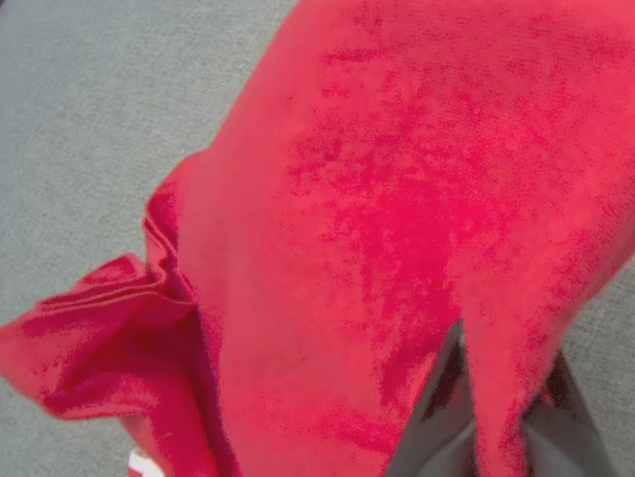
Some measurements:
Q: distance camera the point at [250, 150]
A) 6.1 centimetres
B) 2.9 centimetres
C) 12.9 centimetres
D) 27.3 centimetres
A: C) 12.9 centimetres
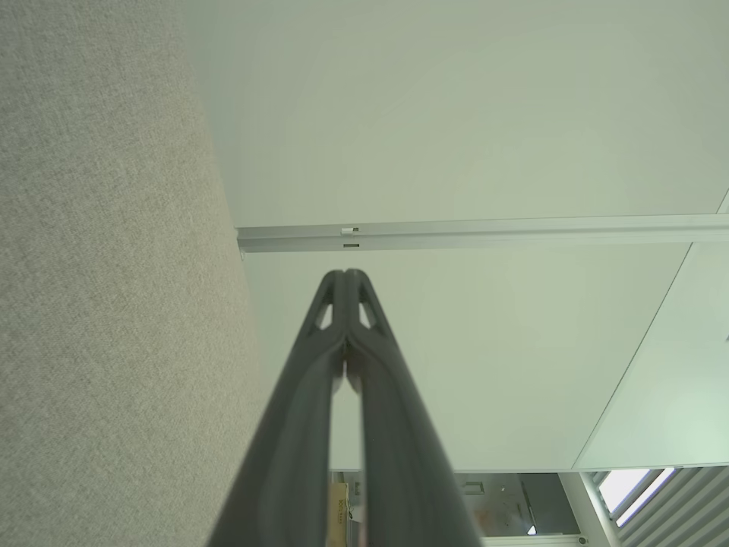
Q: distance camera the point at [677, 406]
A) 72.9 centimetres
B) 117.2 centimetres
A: B) 117.2 centimetres
